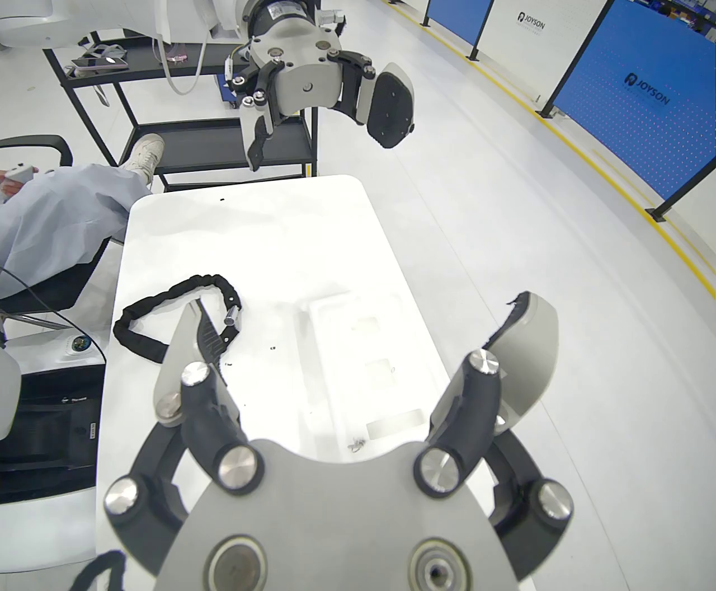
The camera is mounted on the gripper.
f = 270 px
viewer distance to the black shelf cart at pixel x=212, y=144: 109 cm
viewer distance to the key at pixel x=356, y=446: 40 cm
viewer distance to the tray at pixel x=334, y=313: 51 cm
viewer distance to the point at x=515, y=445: 8 cm
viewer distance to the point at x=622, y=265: 156 cm
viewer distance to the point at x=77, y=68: 74 cm
